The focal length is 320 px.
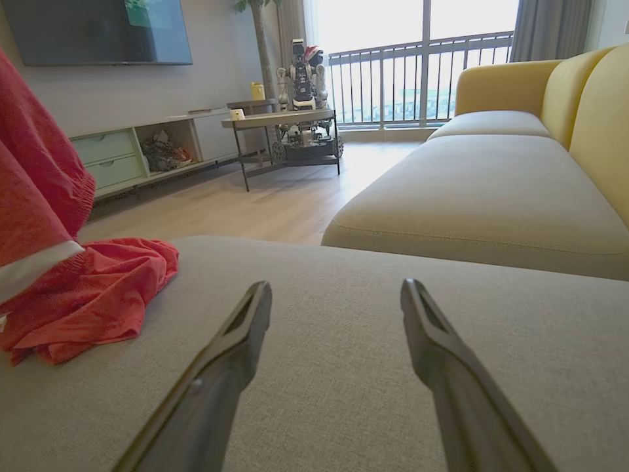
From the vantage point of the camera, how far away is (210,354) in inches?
3.02

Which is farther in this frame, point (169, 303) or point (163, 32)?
point (163, 32)

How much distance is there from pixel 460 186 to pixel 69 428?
75.5 cm

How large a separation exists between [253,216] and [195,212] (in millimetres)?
405

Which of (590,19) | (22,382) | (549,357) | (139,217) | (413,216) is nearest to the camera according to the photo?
(549,357)

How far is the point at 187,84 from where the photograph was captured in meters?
2.919

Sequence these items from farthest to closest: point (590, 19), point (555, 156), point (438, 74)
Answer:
point (438, 74)
point (590, 19)
point (555, 156)

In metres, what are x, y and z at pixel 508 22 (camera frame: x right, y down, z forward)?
(1.862, -2.056, 3.110)

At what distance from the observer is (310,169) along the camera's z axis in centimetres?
280.7

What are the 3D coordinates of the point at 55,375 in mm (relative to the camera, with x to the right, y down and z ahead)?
(-234, 125, 285)

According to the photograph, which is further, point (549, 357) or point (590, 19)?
point (590, 19)

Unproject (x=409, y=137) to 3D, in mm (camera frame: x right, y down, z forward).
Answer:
(1112, -1143, 3808)

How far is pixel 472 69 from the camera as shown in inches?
98.59

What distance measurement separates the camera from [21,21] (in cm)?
184.7

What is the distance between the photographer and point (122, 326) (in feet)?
1.053

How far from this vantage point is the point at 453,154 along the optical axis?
1070 millimetres

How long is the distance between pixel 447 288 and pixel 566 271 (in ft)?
0.981

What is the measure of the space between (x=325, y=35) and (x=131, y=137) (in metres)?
2.817

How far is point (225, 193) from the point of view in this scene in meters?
2.363

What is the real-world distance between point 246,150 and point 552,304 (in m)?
3.199

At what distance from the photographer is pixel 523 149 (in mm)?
1063

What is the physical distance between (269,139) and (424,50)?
2.023m

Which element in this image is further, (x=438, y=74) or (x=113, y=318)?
(x=438, y=74)
